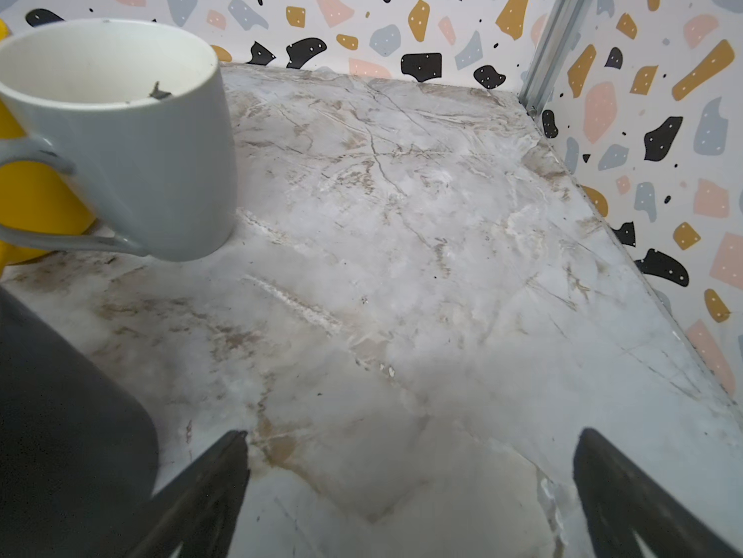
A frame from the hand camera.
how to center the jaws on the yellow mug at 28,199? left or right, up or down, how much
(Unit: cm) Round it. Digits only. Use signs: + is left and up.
(19, 4)

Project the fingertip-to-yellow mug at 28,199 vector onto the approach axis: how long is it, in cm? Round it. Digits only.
10

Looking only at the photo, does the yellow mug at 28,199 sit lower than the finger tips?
no

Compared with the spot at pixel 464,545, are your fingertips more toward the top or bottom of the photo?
top

